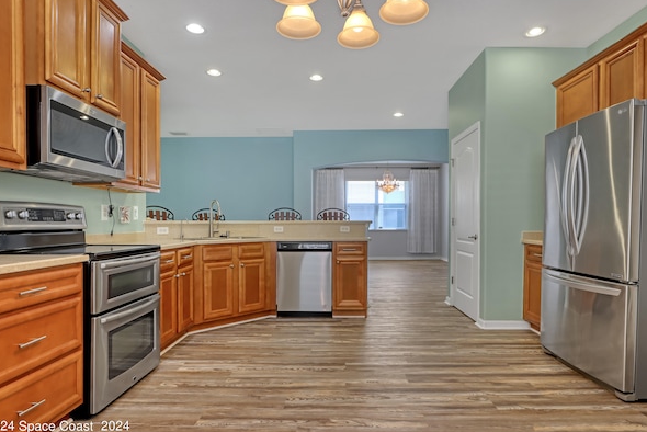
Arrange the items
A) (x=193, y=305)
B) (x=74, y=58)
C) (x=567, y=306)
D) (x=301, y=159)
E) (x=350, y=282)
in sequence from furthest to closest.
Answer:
(x=301, y=159) → (x=350, y=282) → (x=193, y=305) → (x=567, y=306) → (x=74, y=58)

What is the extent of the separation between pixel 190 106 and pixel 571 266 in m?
5.60

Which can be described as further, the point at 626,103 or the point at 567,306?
the point at 567,306

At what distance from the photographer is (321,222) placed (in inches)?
172

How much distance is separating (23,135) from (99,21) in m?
0.95

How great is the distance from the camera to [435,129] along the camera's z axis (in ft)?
25.1

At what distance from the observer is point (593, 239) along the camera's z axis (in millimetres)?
2403

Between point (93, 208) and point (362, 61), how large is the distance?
3.02m

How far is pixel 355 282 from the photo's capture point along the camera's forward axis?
13.6 ft

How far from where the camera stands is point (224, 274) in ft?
12.3

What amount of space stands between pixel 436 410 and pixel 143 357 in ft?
6.02

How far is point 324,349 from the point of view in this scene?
10.2ft

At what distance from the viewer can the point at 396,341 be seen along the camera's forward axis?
10.9 ft

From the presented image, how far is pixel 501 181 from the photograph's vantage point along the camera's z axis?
375 centimetres

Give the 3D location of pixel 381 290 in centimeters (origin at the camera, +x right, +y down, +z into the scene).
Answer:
(89, 114, 584)

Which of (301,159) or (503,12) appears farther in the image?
(301,159)

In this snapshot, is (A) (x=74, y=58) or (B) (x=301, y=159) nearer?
(A) (x=74, y=58)

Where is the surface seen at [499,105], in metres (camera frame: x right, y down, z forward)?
(1.74, -1.09, 3.73)

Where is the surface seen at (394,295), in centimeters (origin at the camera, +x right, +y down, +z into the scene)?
(101, 113, 540)

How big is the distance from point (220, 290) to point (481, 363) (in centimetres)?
238

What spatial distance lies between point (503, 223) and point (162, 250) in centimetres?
314

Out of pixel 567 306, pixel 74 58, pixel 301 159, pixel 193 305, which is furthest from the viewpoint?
pixel 301 159

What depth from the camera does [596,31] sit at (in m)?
3.38
